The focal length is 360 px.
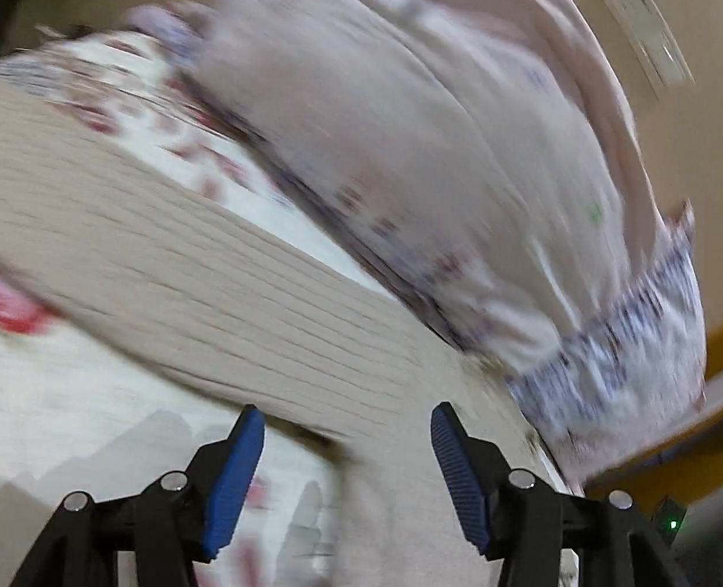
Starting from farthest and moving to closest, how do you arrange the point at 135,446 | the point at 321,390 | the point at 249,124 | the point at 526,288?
the point at 526,288, the point at 249,124, the point at 321,390, the point at 135,446

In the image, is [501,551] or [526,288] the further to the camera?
[526,288]

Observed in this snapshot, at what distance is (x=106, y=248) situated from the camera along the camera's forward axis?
12.9 centimetres

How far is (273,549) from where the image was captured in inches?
4.88

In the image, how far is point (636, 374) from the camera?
422 mm

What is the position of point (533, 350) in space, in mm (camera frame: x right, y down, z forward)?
(198, 62, 374)

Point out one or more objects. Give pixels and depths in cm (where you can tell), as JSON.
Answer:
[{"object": "beige knitted sweater", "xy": [165, 272], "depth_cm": 14.7}, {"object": "pinkish pillow", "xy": [409, 137], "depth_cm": 24.3}, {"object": "white floral bedsheet", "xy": [31, 397]}]

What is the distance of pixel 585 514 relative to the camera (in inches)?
2.45

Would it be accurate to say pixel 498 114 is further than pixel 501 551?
Yes

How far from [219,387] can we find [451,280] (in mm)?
229

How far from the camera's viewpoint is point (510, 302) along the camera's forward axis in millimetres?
333

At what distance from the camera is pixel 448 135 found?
241 millimetres

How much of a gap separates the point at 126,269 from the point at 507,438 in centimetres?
42.7

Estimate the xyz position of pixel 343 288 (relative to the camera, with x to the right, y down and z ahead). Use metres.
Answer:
(-0.014, -0.004, 0.267)

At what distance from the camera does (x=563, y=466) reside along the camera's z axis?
0.53 m

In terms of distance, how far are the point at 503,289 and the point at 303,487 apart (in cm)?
25.3

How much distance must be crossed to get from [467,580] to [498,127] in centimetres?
34.4

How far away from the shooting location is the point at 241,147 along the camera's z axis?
0.26m
